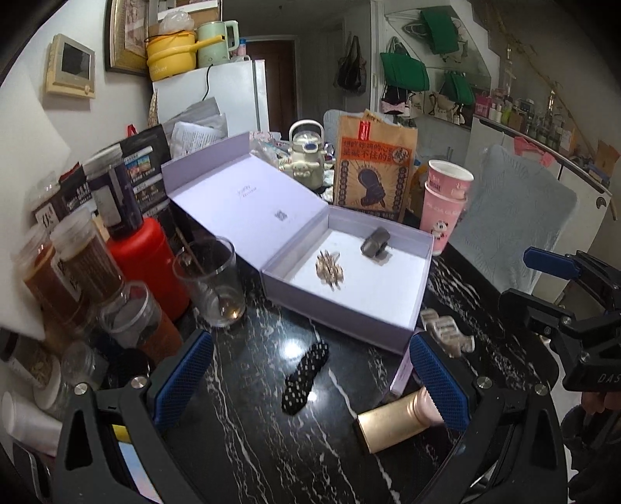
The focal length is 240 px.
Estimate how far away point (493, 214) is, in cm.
71.6
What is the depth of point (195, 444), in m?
0.199
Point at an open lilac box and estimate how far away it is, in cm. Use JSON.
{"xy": [338, 310], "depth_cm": 30.4}
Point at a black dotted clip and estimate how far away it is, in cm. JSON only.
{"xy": [307, 382], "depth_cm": 25.9}
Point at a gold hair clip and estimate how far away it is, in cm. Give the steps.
Position in the image: (330, 268)
Edges: (325, 250), (333, 288)
Apparent span = √((333 − 325)² + (288 − 250)²) = 39 px
Physical span ≈ 6.6 cm
Depth = focal length × physical span ÷ apparent span = 240 × 6.6 ÷ 39 = 40.6 cm
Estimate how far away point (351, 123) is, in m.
0.371
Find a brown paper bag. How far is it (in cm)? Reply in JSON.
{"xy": [373, 171], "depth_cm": 43.1}
